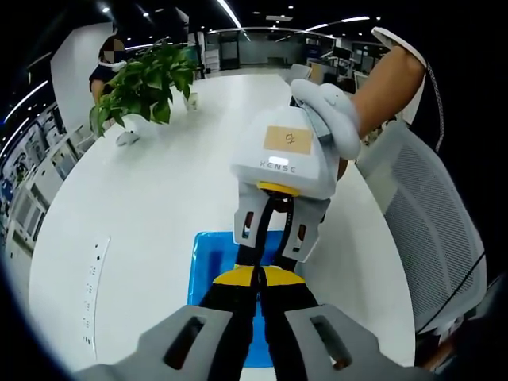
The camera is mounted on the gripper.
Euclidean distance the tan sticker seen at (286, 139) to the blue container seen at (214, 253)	205 mm
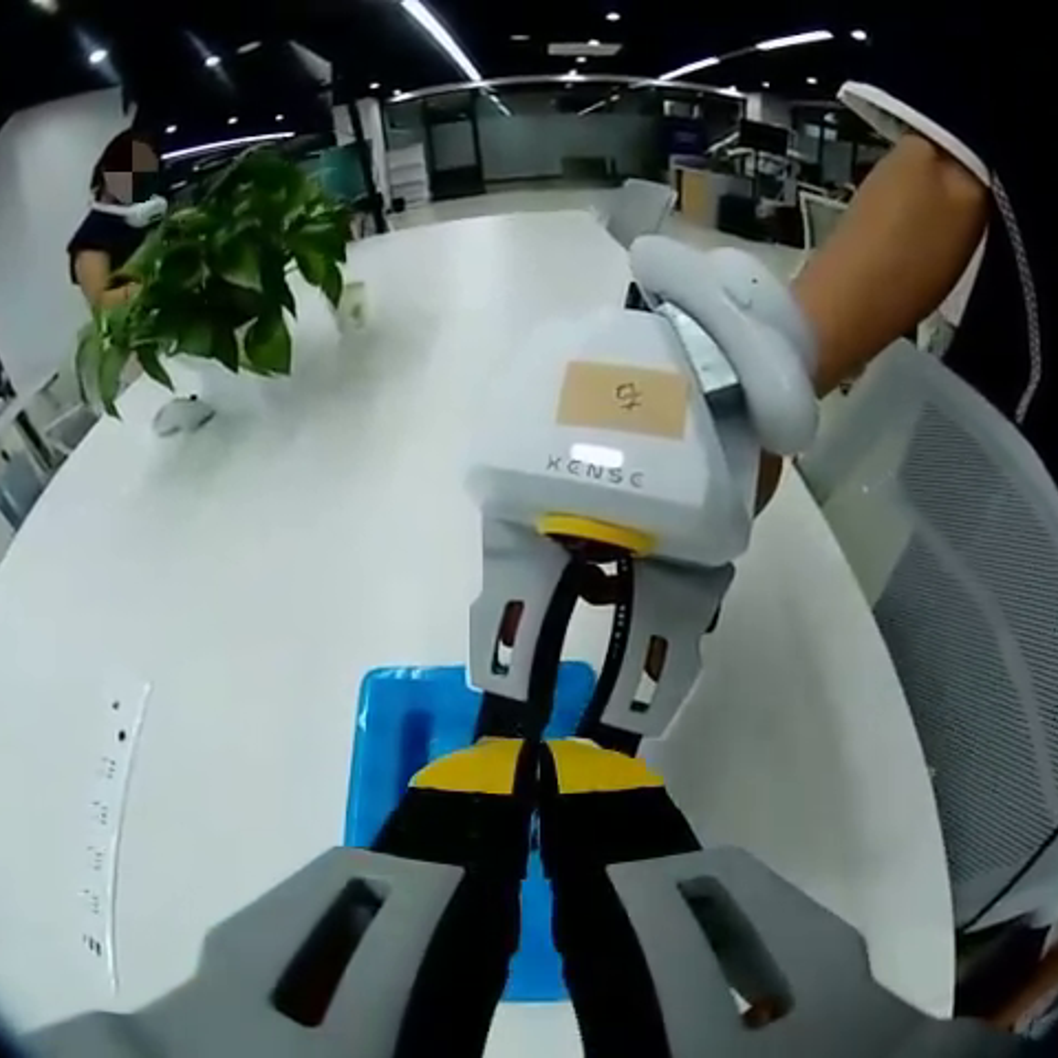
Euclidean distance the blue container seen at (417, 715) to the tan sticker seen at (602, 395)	230 mm
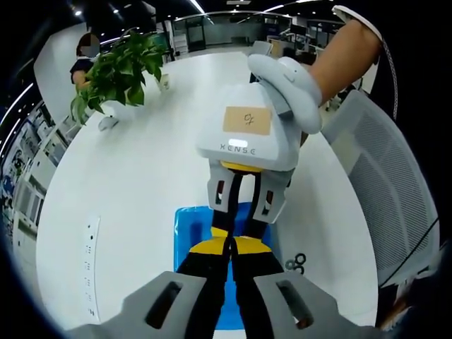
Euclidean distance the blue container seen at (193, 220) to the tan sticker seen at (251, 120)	184 mm
